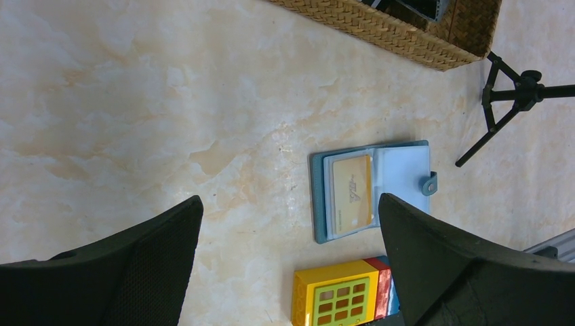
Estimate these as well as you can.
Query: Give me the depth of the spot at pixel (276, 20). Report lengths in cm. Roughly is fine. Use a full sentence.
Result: The depth of the spot at pixel (276, 20) is 29 centimeters.
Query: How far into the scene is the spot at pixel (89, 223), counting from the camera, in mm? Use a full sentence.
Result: Along the camera's viewing axis, the spot at pixel (89, 223) is 242 millimeters out.
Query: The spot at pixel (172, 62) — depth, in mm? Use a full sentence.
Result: The camera is separated from the spot at pixel (172, 62) by 252 millimeters.
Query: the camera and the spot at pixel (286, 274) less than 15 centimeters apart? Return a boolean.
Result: False
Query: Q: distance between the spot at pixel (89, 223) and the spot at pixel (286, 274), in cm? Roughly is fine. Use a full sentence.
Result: The spot at pixel (286, 274) lies at a distance from the spot at pixel (89, 223) of about 20 centimeters.
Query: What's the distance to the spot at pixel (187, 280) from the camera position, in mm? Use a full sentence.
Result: In camera coordinates, the spot at pixel (187, 280) has a depth of 125 millimeters.
